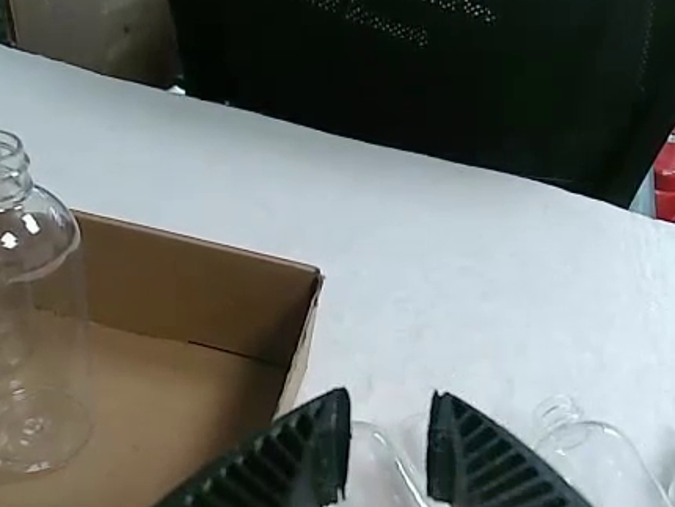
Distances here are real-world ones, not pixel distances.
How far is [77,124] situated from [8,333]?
242 millimetres

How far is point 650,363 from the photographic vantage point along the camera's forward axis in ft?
1.105

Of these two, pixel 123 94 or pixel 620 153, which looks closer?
pixel 123 94

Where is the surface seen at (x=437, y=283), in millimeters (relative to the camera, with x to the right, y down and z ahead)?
(51, 15, 363)

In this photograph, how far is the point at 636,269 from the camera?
402mm

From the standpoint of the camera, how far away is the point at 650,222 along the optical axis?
0.447 meters

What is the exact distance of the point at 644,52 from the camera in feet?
1.734

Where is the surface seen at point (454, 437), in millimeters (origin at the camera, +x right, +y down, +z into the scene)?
(20, 32, 121)

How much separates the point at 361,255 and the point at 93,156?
0.160 m

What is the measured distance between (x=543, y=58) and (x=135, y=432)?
0.426m

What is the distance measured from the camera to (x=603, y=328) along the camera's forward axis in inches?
13.92

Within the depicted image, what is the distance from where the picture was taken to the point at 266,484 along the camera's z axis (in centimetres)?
10.8

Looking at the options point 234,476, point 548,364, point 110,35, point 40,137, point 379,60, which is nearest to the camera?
point 234,476

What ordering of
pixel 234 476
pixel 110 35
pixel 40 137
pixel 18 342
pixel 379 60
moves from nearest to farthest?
pixel 234 476 → pixel 18 342 → pixel 40 137 → pixel 379 60 → pixel 110 35

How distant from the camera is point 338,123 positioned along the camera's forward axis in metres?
0.637

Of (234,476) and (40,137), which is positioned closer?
(234,476)

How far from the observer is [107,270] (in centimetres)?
28.0

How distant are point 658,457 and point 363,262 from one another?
0.167m

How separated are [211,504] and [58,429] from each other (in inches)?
6.72

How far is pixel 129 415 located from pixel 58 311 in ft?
0.194

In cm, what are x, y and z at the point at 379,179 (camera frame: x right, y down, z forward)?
(2.6, -4.5, 43.6)

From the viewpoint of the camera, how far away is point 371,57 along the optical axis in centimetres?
58.1
